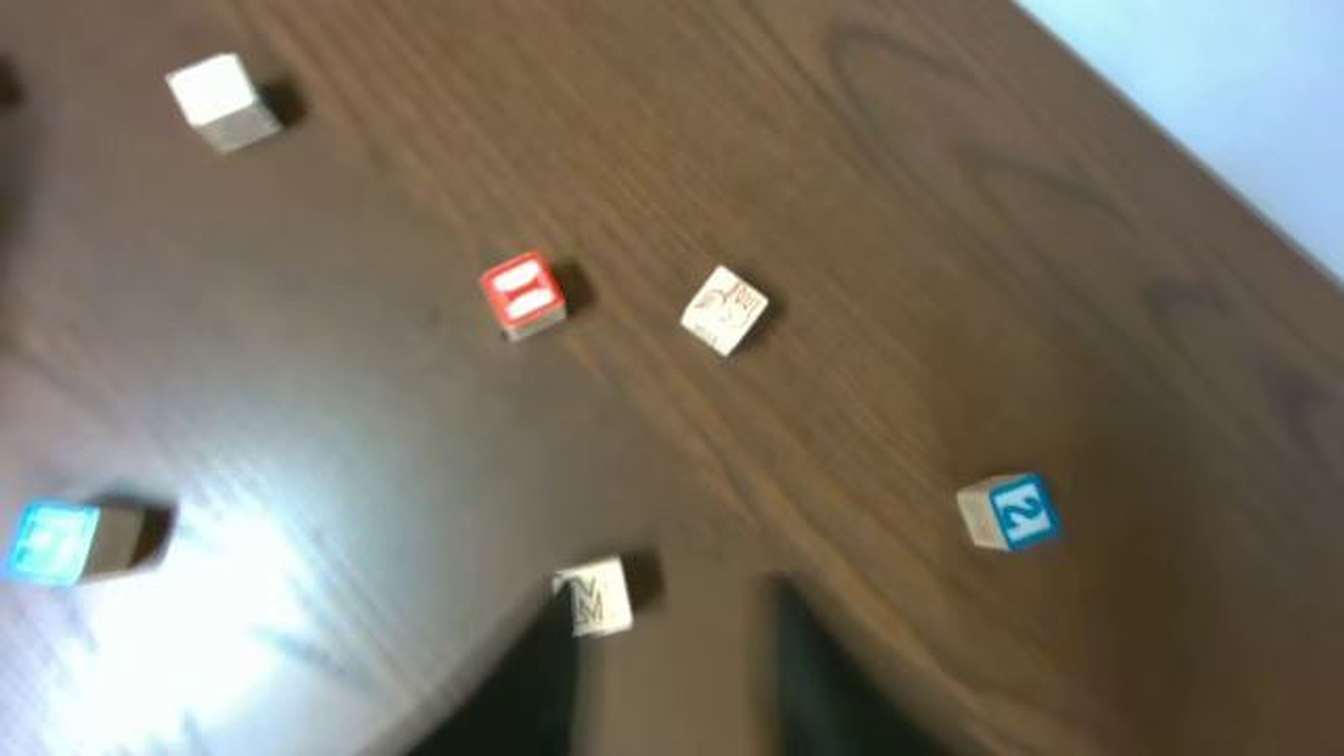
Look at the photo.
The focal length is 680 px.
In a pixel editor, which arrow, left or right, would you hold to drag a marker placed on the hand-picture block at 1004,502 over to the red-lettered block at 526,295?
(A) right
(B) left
B
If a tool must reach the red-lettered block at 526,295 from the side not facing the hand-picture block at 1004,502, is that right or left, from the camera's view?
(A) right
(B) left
B
